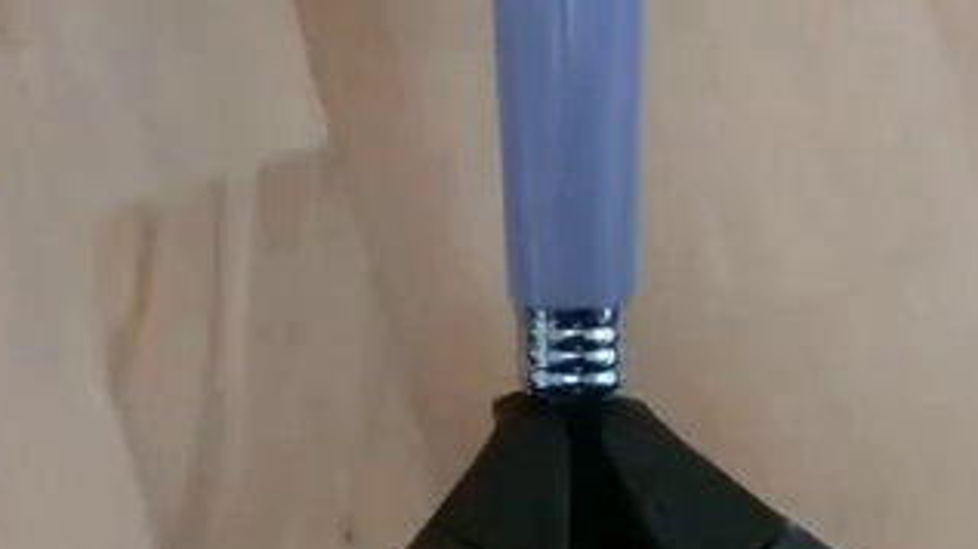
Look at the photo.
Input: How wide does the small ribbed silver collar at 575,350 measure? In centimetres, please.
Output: around 1.0 centimetres
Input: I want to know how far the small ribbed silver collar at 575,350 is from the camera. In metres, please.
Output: around 0.106 metres
